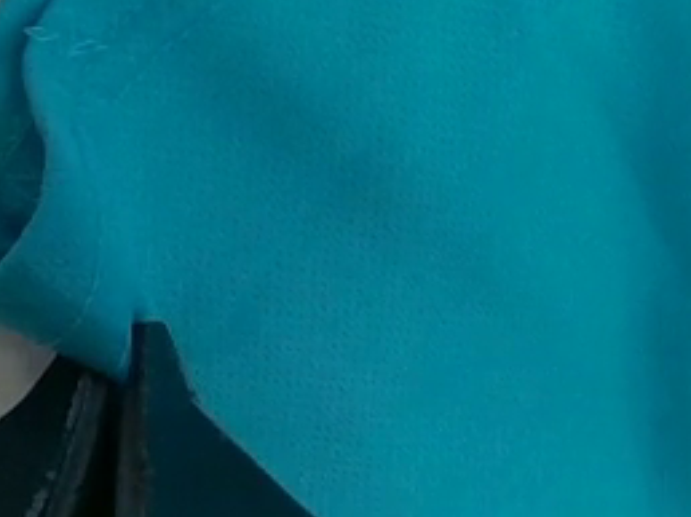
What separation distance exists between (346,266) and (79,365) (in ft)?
0.176

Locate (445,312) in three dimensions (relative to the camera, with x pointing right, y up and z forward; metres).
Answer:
(0.015, -0.008, 0.169)

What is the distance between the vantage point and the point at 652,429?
0.187m

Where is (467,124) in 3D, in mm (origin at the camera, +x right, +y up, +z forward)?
(18, 20, 161)

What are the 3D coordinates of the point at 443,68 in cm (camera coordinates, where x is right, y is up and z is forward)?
(1.4, 2.8, 15.8)

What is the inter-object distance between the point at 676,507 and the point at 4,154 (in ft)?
0.419

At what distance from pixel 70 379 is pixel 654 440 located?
0.364ft

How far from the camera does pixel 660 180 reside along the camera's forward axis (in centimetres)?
17.4

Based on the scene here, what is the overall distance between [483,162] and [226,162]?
0.040m

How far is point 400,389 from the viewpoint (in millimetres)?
169

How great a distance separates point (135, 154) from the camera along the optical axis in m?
0.145

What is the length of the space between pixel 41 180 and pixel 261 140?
1.26 inches

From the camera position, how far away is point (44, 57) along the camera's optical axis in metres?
0.134

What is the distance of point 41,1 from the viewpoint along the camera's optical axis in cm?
13.3

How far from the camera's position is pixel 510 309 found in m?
0.173

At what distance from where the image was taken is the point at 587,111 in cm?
16.8

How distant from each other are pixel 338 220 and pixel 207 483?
0.076m

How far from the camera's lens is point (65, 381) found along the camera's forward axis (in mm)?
112

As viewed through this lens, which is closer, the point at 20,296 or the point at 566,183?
the point at 20,296

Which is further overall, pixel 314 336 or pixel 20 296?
pixel 314 336
